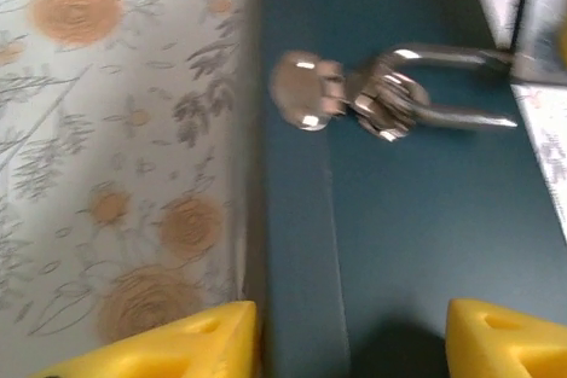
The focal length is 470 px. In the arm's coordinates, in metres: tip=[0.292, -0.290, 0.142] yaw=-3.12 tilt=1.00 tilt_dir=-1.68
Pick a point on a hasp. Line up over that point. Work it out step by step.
Hasp: pixel (302, 89)
Where the gripper would land: (354, 321)
Error right in the picture ≈ -0.013 m
Error up in the picture ≈ 0.050 m
Picture right, in the arm's axes = (cos(yaw), sin(yaw)) = (cos(-3.12), sin(-3.12)) = (-1.000, -0.022)
Picture up, in the arm's axes = (-sin(yaw), cos(yaw)) = (0.022, -1.000)
Move = error right × picture right + error up × picture up = -0.013 × (-1.000, -0.022) + 0.050 × (0.022, -1.000) = (0.014, -0.050) m
Target = tip + move = (0.292, -0.290) + (0.014, -0.050) = (0.306, -0.340) m
Distance to move = √(0.014² + (-0.050)²) = 0.052 m
Lined up before the move (within 0.02 m)? 0.052 ≥ 0.02, so no
